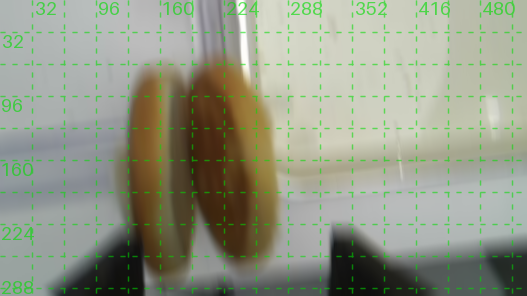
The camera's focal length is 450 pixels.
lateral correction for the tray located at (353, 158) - Right by 0.066 m
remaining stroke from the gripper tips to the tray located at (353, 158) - 0.129 m
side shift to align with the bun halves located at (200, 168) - Left by 0.015 m
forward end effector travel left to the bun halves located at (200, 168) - 0.090 m
